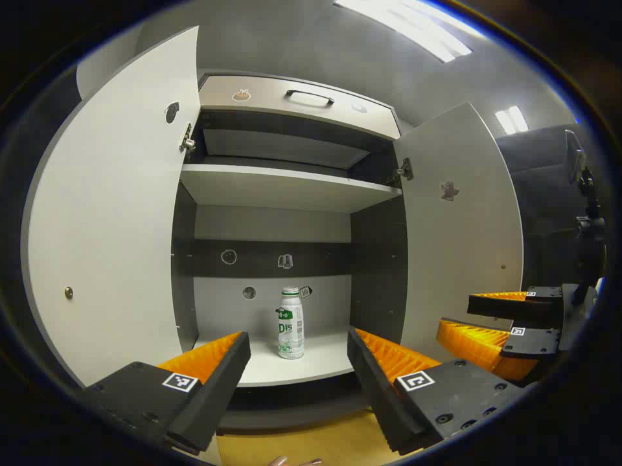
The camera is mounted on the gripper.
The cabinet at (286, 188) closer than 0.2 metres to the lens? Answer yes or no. No
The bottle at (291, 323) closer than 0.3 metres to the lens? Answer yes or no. No
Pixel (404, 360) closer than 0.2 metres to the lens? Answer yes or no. Yes
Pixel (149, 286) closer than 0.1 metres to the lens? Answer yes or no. No
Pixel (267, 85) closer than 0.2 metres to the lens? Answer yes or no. No
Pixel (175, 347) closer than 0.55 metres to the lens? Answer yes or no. Yes
